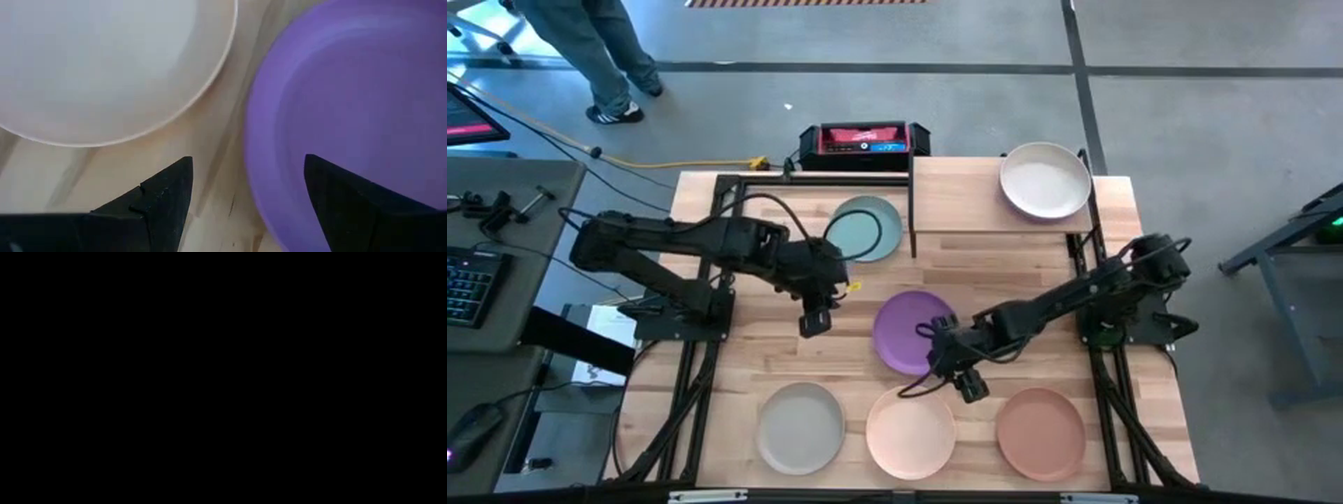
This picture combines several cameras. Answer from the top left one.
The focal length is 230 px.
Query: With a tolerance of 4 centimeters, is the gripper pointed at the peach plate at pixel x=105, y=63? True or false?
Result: false
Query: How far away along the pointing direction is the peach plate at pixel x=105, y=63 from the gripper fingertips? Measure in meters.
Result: Close to 0.067 meters.
